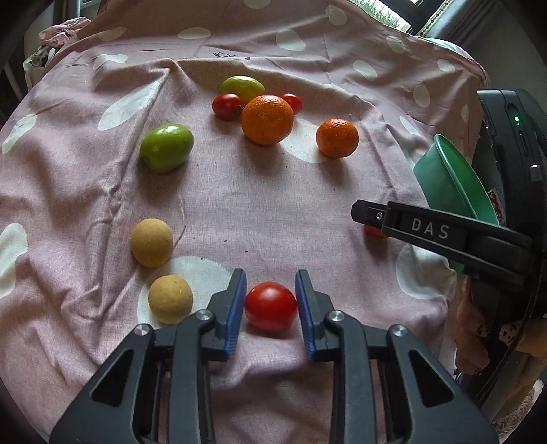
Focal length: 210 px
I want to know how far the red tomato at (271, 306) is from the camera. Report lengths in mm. 102
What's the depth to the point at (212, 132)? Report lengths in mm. 171
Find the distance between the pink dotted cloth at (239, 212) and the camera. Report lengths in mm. 146
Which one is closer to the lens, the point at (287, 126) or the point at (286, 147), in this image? point at (287, 126)
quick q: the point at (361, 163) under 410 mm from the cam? yes
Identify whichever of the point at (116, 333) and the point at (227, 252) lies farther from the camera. point at (227, 252)
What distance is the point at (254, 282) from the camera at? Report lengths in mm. 128
